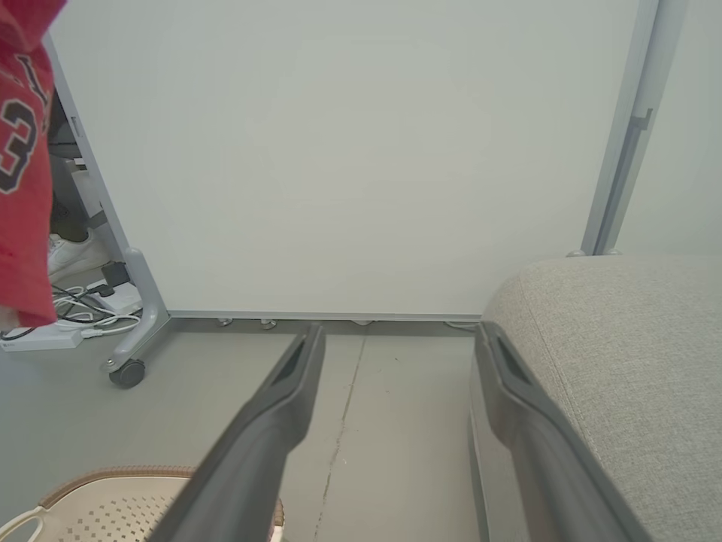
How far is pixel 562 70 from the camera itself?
22.10 inches

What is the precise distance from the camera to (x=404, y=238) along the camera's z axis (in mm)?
739

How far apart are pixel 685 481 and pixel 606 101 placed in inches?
23.61

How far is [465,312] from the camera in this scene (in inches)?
32.08

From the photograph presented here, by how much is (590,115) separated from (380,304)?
0.537 meters

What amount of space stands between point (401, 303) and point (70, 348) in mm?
787

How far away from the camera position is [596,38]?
0.534 meters

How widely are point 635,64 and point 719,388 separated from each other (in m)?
0.553

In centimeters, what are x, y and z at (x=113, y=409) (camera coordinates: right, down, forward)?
(-47.0, 26.3, 73.6)

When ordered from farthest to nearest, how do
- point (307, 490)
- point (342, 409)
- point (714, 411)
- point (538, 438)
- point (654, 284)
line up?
point (342, 409) > point (307, 490) > point (654, 284) > point (714, 411) > point (538, 438)

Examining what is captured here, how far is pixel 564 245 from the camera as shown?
0.707m

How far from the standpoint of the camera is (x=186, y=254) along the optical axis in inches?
31.85

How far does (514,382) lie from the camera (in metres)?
0.080

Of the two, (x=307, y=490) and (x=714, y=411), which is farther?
(x=307, y=490)

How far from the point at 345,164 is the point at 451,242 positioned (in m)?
0.254

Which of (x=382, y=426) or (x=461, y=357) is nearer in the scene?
(x=382, y=426)

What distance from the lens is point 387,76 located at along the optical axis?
59.6cm

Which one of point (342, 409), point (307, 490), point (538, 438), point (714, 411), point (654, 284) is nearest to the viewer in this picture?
point (538, 438)

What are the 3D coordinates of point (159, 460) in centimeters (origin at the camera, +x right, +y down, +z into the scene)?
(-33.0, 31.0, 62.9)

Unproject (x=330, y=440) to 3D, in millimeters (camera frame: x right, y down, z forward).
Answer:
(-51, 288, 636)

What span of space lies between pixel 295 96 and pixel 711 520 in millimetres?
685

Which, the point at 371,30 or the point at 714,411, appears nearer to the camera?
the point at 714,411

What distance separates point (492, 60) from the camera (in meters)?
0.567
